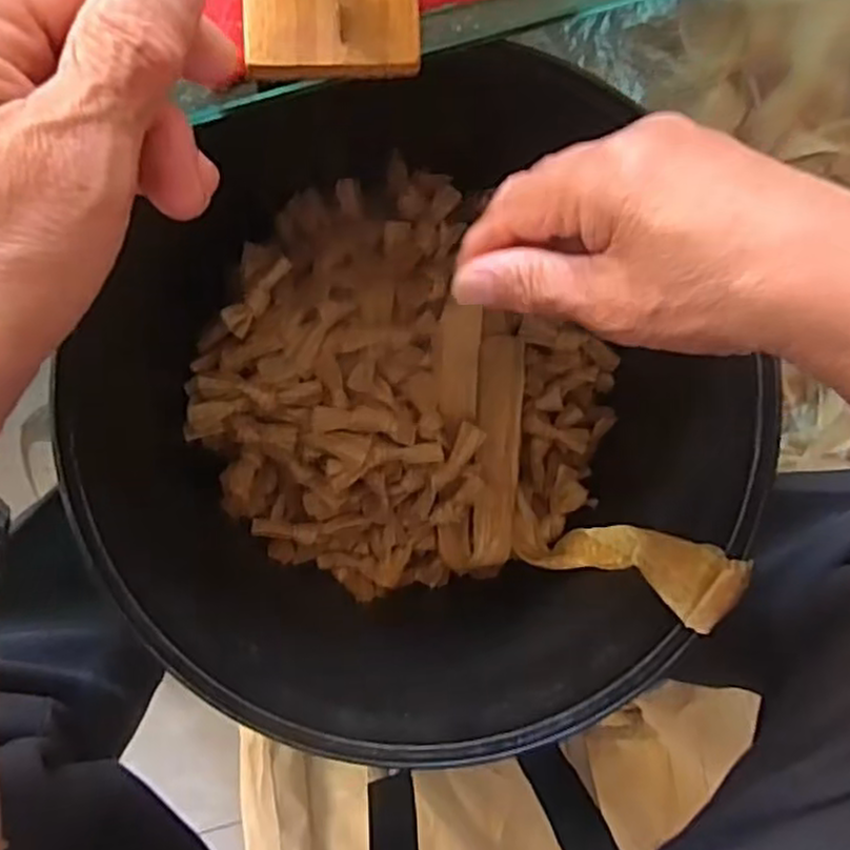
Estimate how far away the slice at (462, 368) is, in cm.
50.3
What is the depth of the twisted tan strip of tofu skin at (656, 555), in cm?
42.8
